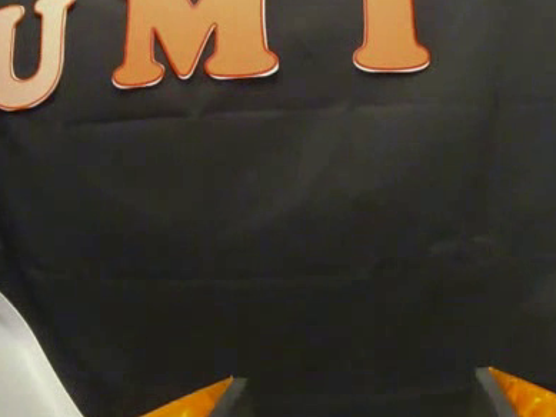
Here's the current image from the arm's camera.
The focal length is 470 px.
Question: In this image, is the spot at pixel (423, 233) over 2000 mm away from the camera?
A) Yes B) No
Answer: B

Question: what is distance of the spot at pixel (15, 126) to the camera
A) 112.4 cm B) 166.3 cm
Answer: A

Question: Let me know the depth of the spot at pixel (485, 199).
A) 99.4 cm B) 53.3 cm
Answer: A

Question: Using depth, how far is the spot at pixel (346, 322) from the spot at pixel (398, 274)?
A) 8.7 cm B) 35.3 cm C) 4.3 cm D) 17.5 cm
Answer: D

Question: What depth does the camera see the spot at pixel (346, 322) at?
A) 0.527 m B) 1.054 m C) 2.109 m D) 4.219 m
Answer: B

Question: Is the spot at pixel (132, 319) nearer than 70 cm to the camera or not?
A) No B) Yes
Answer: A

